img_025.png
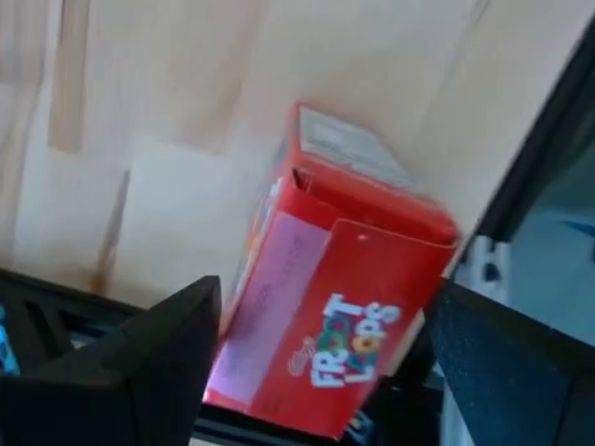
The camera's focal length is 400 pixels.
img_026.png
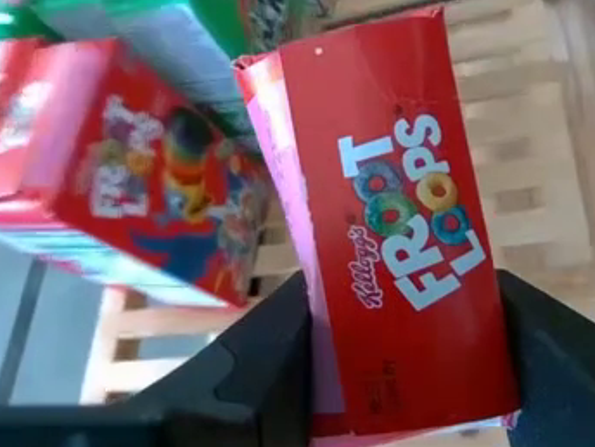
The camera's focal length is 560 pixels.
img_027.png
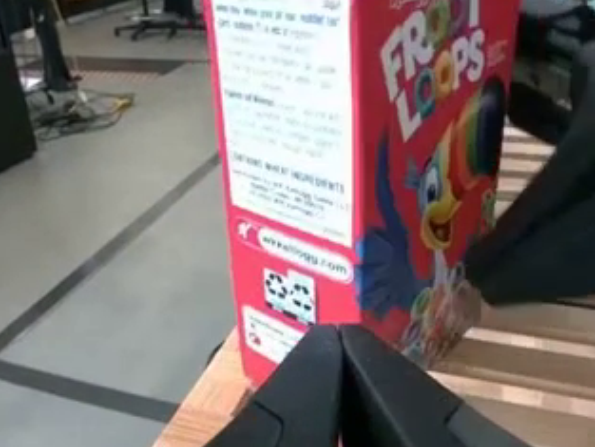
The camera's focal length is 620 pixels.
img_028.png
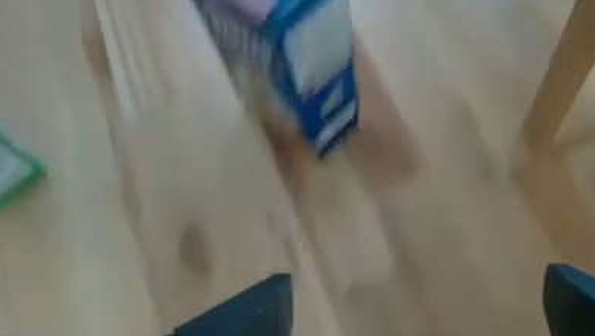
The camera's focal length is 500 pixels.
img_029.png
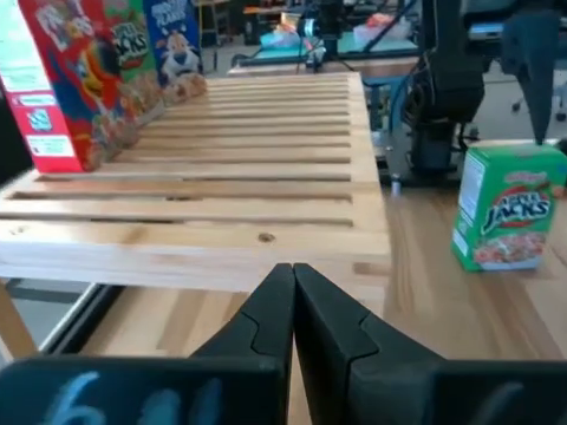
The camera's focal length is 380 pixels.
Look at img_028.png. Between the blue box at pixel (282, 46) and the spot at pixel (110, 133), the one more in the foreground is the blue box at pixel (282, 46).
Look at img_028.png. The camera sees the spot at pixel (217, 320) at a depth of 3 inches.
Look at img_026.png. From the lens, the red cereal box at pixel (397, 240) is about 3 inches away.
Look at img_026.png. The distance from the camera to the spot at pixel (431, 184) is 3 inches.
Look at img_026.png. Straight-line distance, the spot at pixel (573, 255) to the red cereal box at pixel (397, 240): 7 inches.
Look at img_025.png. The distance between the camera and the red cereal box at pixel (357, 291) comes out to 4 inches.
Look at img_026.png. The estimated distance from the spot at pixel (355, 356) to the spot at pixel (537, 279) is 7 inches.
